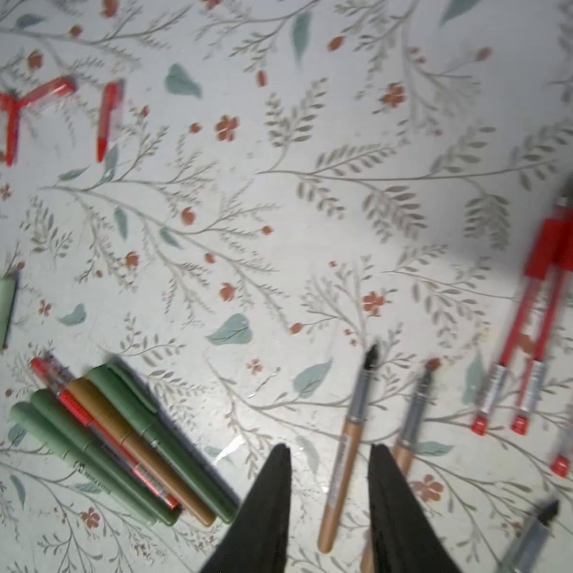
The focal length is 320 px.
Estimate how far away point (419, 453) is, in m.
0.19
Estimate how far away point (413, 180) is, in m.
0.19
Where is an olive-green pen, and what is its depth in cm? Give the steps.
Position in the image: (25, 414)
Endpoints: (13, 405), (153, 523)
Span in pixels = √((153 − 13)² + (523 − 405)²) = 183 px
True span ≈ 13.7 cm
Distance = focal length × true span / span in pixels = 320 × 13.7 / 183 = 24.0 cm
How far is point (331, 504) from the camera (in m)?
0.19
